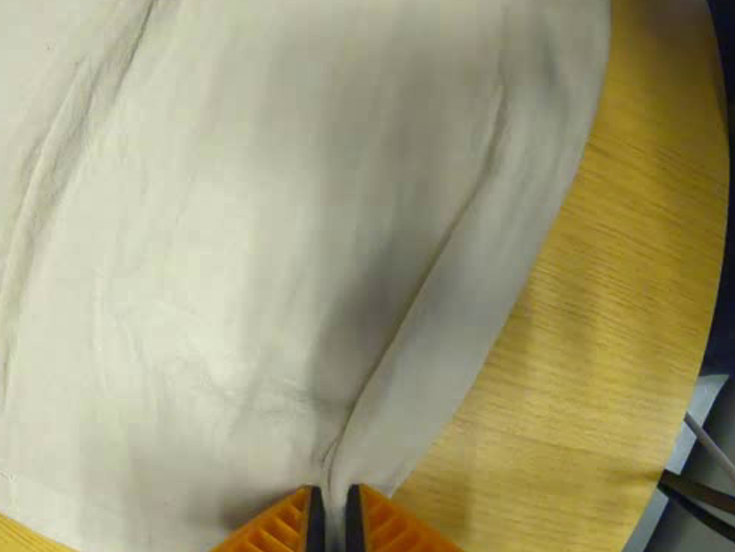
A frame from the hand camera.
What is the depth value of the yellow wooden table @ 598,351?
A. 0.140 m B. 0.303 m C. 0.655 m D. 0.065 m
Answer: A. 0.140 m
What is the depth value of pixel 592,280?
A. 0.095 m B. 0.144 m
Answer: B. 0.144 m
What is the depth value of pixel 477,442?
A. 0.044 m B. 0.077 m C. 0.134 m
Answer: C. 0.134 m
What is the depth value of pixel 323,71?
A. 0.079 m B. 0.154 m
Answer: B. 0.154 m
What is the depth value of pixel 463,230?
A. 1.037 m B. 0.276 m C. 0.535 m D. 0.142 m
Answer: D. 0.142 m
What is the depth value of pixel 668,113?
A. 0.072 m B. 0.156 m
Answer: B. 0.156 m
